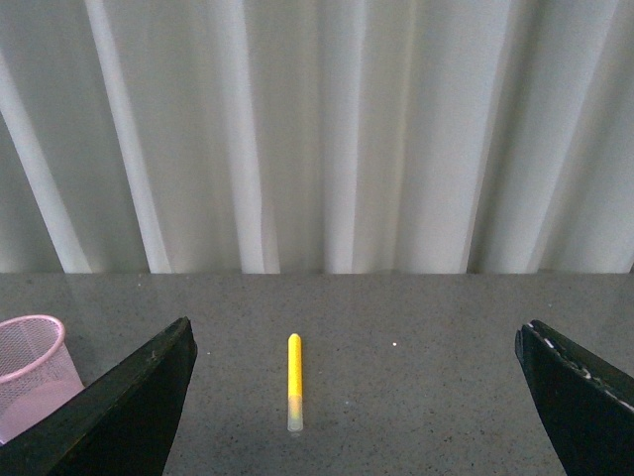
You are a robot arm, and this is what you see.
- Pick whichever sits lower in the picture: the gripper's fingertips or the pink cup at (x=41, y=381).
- In the picture, the pink cup at (x=41, y=381) appears lower than the gripper's fingertips.
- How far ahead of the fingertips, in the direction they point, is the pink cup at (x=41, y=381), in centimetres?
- About 17.7cm along the axis.
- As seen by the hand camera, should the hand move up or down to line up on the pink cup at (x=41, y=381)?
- Shift down.
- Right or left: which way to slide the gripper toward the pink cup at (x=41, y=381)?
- I'm going with left.
